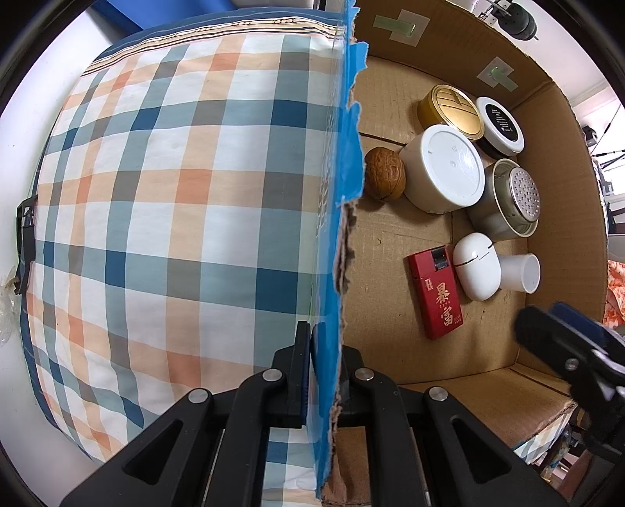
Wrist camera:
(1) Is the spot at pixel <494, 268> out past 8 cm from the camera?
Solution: yep
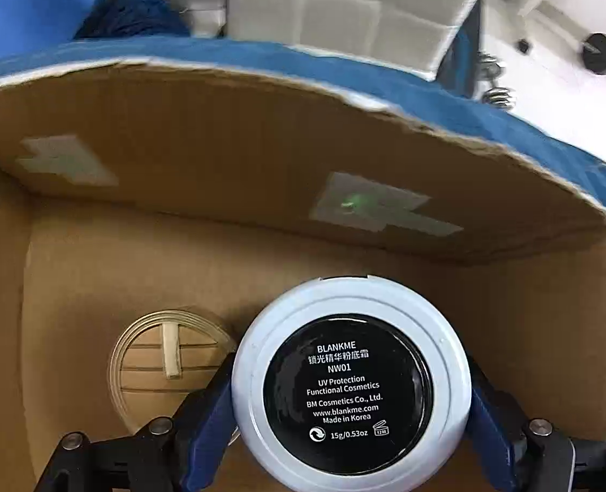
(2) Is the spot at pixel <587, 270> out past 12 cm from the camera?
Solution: nope
